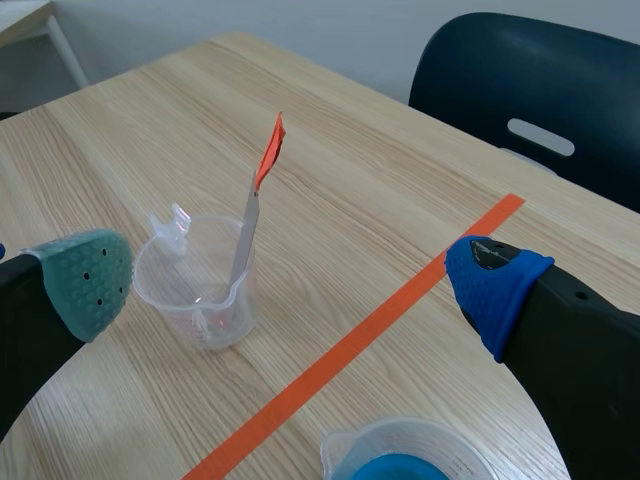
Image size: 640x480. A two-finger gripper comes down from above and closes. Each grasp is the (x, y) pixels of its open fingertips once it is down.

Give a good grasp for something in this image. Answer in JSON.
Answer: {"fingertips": [[197, 173], [321, 155]]}

